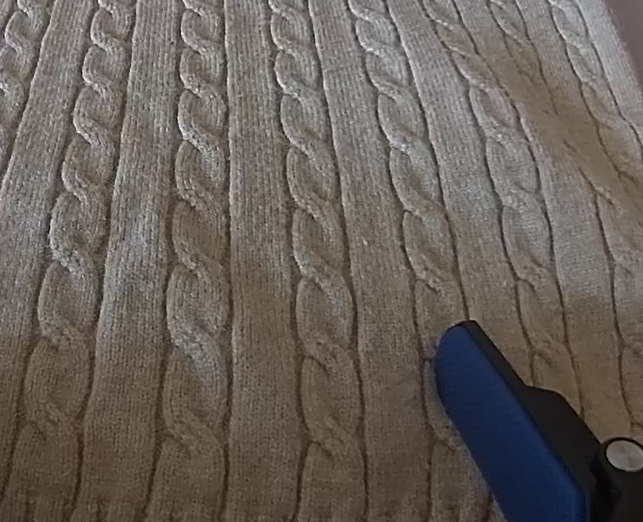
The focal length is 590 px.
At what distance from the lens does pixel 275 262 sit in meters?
0.138

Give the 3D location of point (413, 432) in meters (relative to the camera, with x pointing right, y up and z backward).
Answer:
(0.021, -0.037, -0.124)

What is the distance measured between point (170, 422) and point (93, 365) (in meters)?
0.020

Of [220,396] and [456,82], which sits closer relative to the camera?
[220,396]

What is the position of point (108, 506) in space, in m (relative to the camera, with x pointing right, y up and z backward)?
(-0.039, -0.050, -0.105)

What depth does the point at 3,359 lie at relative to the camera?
0.113 metres

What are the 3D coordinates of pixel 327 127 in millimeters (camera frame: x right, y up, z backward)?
(2, 37, -162)

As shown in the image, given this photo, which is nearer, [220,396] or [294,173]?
[220,396]

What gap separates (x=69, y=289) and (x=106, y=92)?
0.063m

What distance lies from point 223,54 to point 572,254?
0.118m

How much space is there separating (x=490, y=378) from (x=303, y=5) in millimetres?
142

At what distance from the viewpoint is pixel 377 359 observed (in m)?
0.131

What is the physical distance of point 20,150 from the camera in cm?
14.0

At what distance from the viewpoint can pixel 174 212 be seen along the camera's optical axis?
0.140 m

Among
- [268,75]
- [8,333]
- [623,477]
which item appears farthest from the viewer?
[268,75]

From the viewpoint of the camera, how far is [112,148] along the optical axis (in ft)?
0.478

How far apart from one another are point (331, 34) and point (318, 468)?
0.435 feet

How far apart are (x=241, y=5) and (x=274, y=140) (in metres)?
0.061

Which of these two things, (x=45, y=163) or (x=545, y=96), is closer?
(x=45, y=163)

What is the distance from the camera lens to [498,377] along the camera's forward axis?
0.104m

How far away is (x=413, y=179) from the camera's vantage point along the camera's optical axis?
15.7cm

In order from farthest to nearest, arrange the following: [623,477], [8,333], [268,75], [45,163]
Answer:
[268,75], [45,163], [8,333], [623,477]

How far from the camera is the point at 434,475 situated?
0.397 feet
